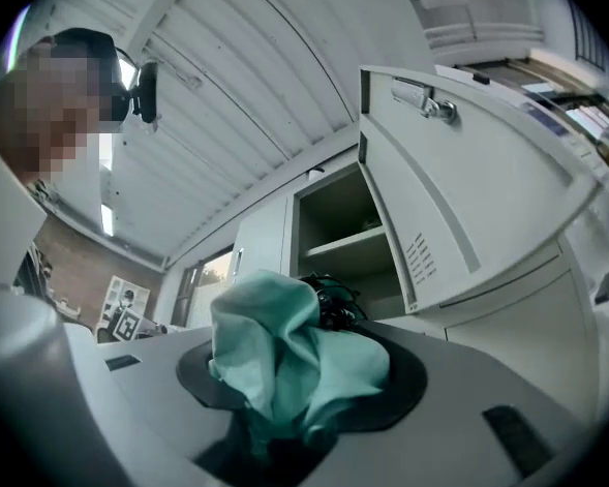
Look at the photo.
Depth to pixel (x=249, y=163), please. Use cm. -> 155.1 cm or so.
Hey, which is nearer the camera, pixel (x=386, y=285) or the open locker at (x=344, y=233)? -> Closer: pixel (x=386, y=285)
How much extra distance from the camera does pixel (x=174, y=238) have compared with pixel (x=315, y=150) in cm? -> Pixel (x=174, y=238) sits 140.9 cm further back.
